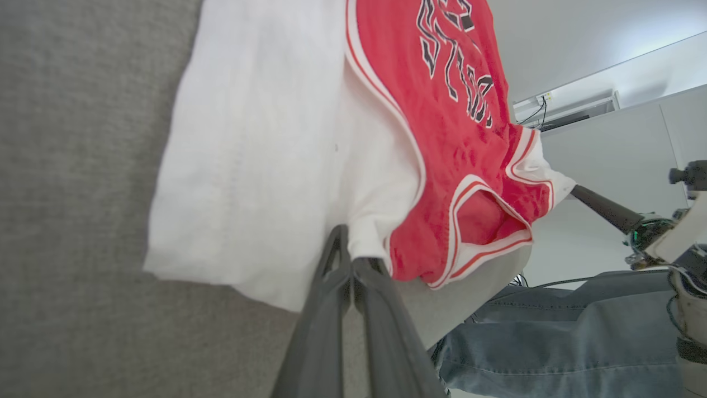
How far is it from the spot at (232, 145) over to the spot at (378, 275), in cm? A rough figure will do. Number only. 6
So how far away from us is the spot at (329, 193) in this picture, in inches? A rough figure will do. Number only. 4
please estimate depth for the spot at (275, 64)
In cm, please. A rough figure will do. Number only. 10
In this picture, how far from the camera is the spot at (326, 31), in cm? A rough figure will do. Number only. 11
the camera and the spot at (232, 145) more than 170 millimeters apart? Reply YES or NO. NO.
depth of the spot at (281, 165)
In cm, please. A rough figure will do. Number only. 10
